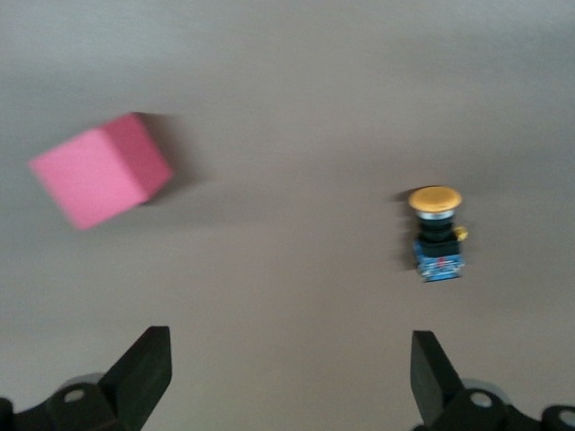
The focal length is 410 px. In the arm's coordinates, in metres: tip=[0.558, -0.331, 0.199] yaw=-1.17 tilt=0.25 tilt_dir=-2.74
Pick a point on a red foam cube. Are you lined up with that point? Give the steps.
Red foam cube: at (108, 169)
Spot straight below the gripper: (304, 193)
Error right in the picture ≈ -0.133 m
Error up in the picture ≈ 0.041 m
Picture right, in the arm's axes = (cos(yaw), sin(yaw)) = (cos(-1.17), sin(-1.17)) = (0.390, -0.921)
Picture up, in the arm's axes = (-sin(yaw), cos(yaw)) = (0.921, 0.390)
Move = error right × picture right + error up × picture up = -0.133 × (0.390, -0.921) + 0.041 × (0.921, 0.390) = (-0.014, 0.138) m
Goal = tip + move = (0.558, -0.331) + (-0.014, 0.138) = (0.544, -0.193) m
Length of the move = √((-0.014)² + 0.138²) = 0.139 m
Lined up (within 0.02 m)? 0.139 ≥ 0.02, so no
